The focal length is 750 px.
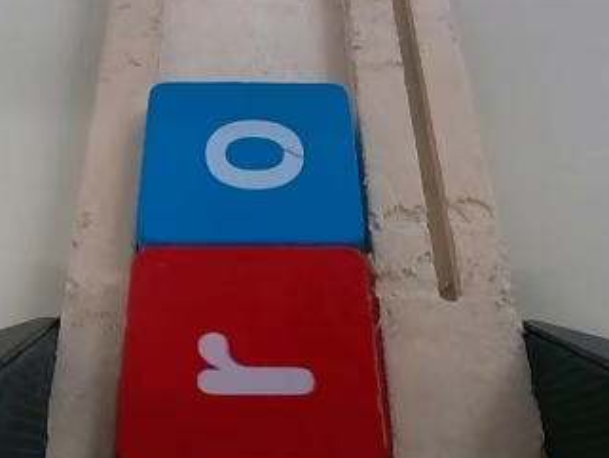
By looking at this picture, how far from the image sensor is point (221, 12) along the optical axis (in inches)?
5.51

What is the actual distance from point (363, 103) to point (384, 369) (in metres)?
0.048

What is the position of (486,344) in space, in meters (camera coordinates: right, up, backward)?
(0.023, -0.015, -0.098)

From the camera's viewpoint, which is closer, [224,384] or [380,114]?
[224,384]

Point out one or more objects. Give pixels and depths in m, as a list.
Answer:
- blue tile [253,160]: 0.106 m
- wooden tray [295,52]: 0.134 m
- red tile [253,365]: 0.086 m

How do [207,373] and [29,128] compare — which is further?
[29,128]

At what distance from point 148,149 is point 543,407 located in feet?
0.204

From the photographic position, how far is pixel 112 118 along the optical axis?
4.72 inches

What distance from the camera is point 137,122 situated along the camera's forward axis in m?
0.119

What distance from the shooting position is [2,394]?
72 millimetres

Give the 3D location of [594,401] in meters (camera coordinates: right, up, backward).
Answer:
(0.031, -0.019, -0.082)

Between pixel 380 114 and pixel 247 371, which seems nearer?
pixel 247 371

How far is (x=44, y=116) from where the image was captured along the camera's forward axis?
0.135 meters

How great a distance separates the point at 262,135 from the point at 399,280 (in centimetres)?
2.8

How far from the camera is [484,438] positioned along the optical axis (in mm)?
90

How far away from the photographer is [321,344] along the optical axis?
0.289ft

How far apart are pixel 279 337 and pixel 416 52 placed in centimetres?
6.5

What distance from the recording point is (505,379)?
0.311 feet
